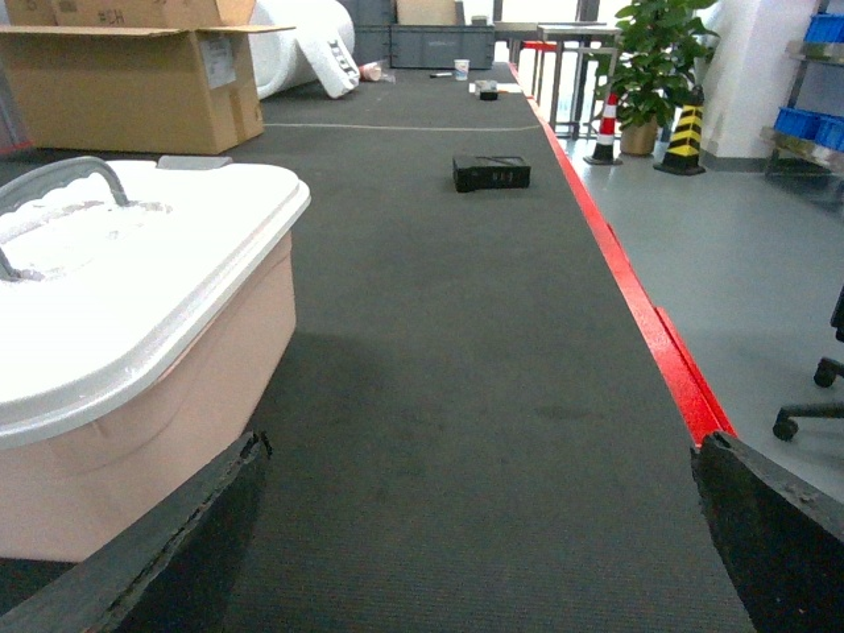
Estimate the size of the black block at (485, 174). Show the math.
Actual span: about 14.7 cm
Edges: (452, 174), (530, 174)
Apparent span = 530 - 452 = 78 px
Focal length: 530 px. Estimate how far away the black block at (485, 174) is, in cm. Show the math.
Distance = focal length * actual span / apparent span = 530 * 14.7 / 78 = 99.9 cm
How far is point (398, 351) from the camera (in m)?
0.515
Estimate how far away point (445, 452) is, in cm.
39.7
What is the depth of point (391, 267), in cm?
68.4
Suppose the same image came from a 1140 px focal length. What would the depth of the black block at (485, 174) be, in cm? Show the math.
Distance = focal length * actual span / apparent span = 1140 * 14.7 / 78 = 214.8 cm
